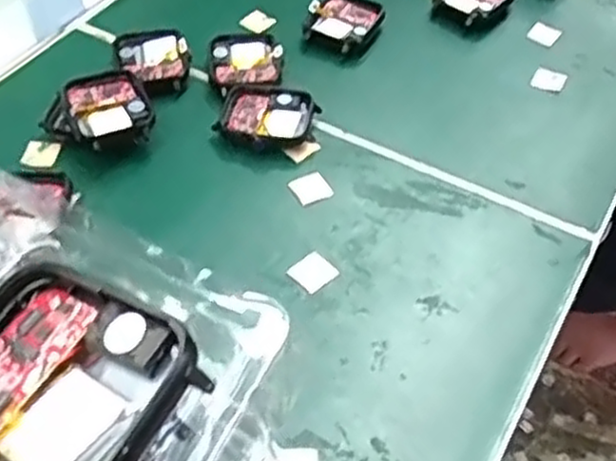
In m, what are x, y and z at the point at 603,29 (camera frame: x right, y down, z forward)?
(0.167, -0.114, 0.432)

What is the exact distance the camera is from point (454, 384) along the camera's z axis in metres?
0.28

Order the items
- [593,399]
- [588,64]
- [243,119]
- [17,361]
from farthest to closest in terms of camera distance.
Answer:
[593,399] > [588,64] > [243,119] > [17,361]

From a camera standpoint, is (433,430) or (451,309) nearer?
(433,430)

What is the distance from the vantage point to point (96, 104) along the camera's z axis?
0.36 meters

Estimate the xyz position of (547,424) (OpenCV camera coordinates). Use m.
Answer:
(0.337, 0.273, 1.082)

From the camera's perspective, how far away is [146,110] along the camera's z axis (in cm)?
35.5

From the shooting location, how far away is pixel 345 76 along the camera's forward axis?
15.94 inches

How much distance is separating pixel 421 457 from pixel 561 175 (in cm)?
16.1

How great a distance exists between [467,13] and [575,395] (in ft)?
2.74

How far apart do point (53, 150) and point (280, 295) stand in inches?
5.31

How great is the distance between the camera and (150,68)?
0.39 metres

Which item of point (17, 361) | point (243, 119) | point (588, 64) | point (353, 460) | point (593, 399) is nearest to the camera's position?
point (17, 361)

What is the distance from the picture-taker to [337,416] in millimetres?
276

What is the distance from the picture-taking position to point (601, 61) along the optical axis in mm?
413

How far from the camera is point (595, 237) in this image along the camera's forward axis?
1.091 ft

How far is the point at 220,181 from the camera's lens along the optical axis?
35.0 cm

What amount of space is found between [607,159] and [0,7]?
0.32 m

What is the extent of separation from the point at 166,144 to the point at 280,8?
128 mm

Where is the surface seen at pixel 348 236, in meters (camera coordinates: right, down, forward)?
(0.017, 0.002, 0.331)

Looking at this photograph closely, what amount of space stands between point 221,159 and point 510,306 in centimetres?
14.7

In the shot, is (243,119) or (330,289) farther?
(243,119)

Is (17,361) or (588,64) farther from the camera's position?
(588,64)
